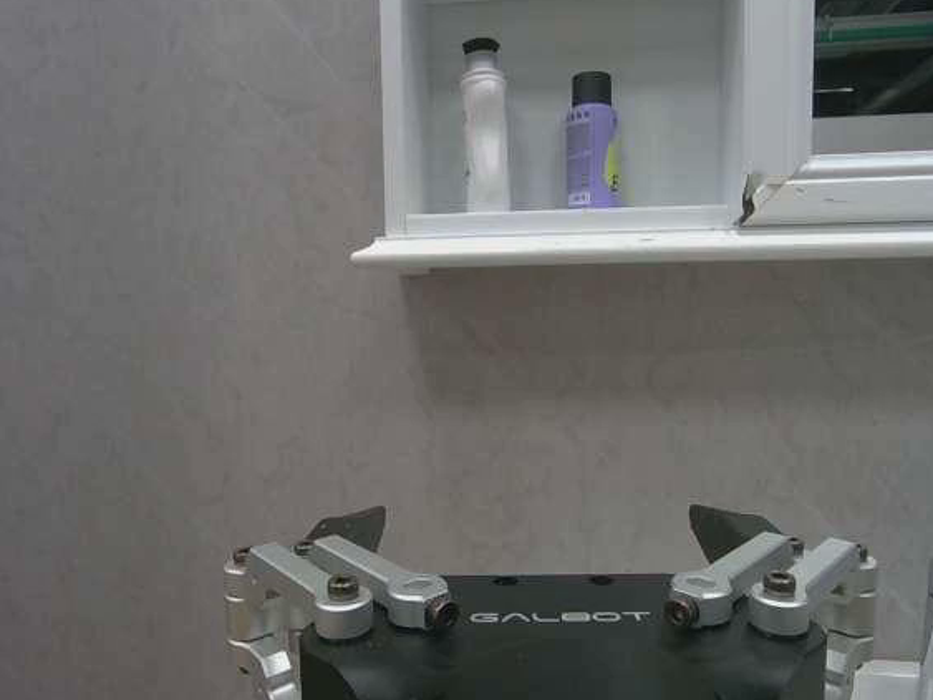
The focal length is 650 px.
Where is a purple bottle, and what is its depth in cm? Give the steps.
Pixel: (592, 123)
Edges: (567, 140), (617, 140)
Size in the image = 617 - 567 = 50 px
Actual size ≈ 4.2 cm
Distance from the camera = focal length · actual size / size in the image = 650 · 4.2 / 50 = 54.6 cm
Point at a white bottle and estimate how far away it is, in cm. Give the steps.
Pixel: (481, 82)
Edges: (464, 126), (505, 124)
Size in the image = √((505 - 464)² + (126 - 124)²) = 41 px
Actual size ≈ 3.5 cm
Distance from the camera = focal length · actual size / size in the image = 650 · 3.5 / 41 = 55.5 cm
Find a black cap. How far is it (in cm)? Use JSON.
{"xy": [592, 87], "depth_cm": 54.8}
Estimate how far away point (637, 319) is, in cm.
60.9
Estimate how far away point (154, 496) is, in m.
0.697
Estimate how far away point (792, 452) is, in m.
0.600
